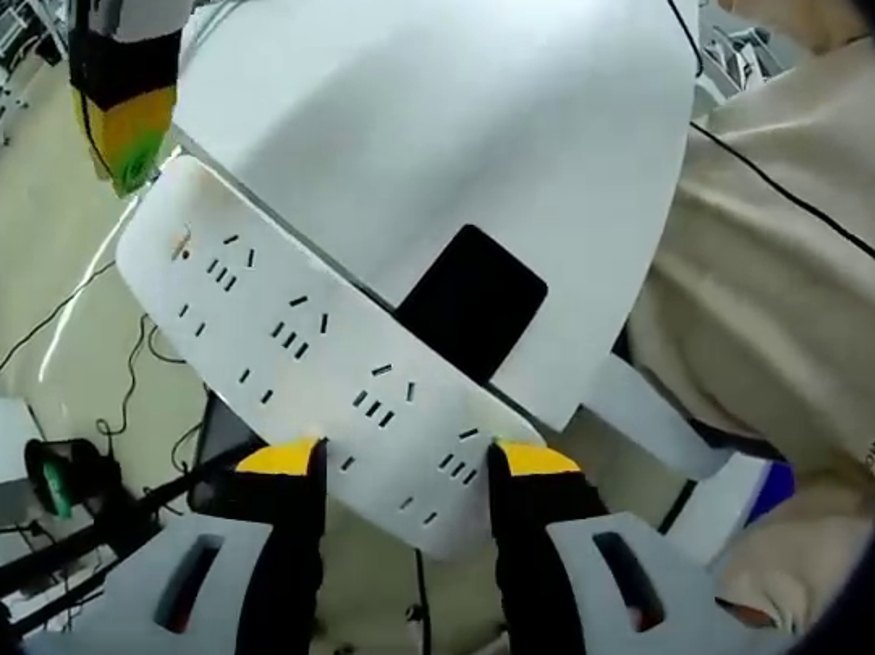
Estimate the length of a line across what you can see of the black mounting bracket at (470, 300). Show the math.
Actual size ≈ 5.0 cm
Edge pixels: (430, 268), (518, 339)
Size in pixels = √((518 - 430)² + (339 - 268)²) = 113 px
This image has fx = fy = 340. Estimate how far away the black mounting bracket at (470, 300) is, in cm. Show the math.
Depth = focal length × actual size / size in pixels = 340 × 5.0 / 113 = 15.0 cm
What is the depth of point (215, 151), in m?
0.155
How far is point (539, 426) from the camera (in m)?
0.141
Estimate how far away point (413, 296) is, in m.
0.144
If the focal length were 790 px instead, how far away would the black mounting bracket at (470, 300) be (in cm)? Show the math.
Depth = focal length × actual size / size in pixels = 790 × 5.0 / 113 = 35.0 cm
